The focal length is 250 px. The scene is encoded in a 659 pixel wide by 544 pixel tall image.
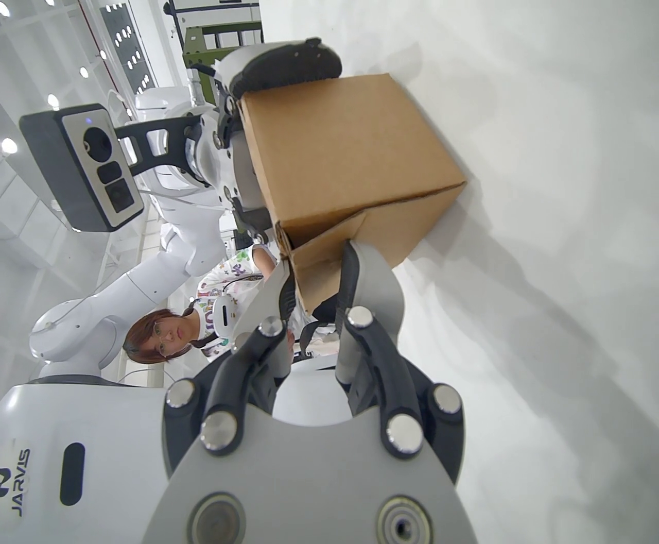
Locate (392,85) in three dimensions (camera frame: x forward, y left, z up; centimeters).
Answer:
(12.5, -3.6, 9.0)

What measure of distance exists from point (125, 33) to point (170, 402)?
7.01 m

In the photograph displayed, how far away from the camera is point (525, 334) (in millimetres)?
92

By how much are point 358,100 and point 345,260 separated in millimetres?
78

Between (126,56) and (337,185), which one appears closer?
(337,185)

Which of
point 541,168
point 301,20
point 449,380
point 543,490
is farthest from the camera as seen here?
point 301,20

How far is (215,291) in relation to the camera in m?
0.96

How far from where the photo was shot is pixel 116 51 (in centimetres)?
436.5

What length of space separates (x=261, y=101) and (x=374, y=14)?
0.275 ft

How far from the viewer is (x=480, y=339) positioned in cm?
11.8

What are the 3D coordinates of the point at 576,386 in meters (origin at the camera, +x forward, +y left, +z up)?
(0.075, -0.087, -0.045)

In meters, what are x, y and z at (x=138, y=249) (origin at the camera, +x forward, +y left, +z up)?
(4.990, 3.914, 0.148)

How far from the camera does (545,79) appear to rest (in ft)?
0.21

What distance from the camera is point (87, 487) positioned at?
0.825 ft

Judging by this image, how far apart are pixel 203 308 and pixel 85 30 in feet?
22.01

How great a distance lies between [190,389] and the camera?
6.3 centimetres

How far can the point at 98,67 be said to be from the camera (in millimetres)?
4372

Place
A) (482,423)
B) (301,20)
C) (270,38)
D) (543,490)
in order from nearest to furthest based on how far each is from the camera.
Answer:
1. (543,490)
2. (482,423)
3. (301,20)
4. (270,38)

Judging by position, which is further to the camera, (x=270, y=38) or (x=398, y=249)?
(x=270, y=38)

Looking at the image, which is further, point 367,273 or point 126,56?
point 126,56

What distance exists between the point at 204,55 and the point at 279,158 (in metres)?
0.76

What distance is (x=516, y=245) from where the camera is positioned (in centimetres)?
8.7

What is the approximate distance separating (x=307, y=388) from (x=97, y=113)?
480 millimetres
